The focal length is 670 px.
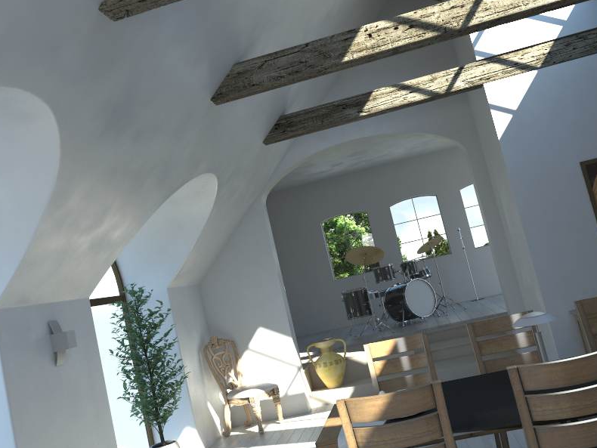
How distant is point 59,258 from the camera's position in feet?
15.0

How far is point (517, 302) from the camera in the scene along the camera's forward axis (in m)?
7.91

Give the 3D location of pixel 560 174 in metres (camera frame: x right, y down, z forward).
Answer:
(2.56, -0.48, 6.68)

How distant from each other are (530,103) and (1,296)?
520cm

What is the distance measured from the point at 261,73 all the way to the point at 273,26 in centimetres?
54

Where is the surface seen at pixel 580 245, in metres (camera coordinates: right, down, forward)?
(2.73, 0.20, 6.62)

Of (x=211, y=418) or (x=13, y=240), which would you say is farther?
(x=211, y=418)

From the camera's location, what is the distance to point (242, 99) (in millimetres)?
5869

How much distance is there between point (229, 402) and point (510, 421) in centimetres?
504

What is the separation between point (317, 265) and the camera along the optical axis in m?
13.5

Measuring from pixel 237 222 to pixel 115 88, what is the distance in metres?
4.53

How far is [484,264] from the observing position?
42.6 ft

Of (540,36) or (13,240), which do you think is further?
(540,36)

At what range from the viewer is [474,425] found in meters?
3.30

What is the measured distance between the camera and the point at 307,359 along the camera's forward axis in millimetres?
9576

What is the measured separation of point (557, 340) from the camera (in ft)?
21.7

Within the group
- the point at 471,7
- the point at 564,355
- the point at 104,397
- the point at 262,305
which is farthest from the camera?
the point at 262,305

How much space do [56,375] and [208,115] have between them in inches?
90.6

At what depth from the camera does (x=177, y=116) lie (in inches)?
192

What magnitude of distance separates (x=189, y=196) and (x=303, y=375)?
2.94m

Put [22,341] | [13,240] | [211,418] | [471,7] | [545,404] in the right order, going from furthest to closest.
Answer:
1. [211,418]
2. [471,7]
3. [22,341]
4. [13,240]
5. [545,404]

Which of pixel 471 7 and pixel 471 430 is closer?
pixel 471 430

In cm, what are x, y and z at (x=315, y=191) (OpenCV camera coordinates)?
(34, -66, 1357)
